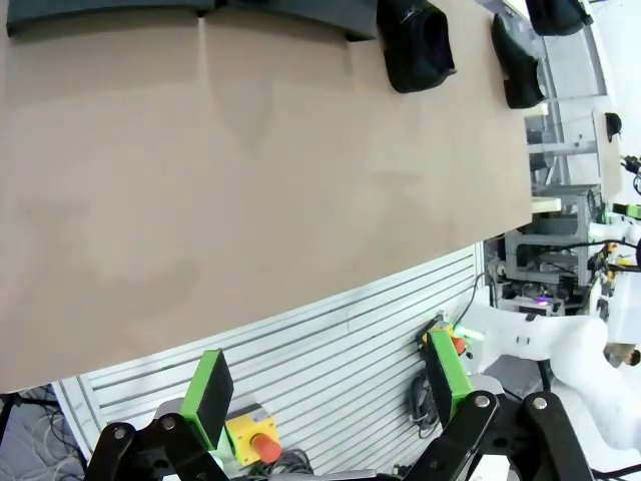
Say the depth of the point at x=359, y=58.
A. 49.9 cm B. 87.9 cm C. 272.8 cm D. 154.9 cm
A.
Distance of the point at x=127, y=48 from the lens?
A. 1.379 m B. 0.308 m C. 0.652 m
B.
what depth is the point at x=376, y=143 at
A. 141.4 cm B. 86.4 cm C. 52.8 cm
C.
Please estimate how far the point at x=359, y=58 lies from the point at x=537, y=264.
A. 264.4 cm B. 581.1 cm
A.
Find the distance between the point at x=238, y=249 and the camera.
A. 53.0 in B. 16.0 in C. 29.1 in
B.
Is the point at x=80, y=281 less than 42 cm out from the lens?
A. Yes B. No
A.
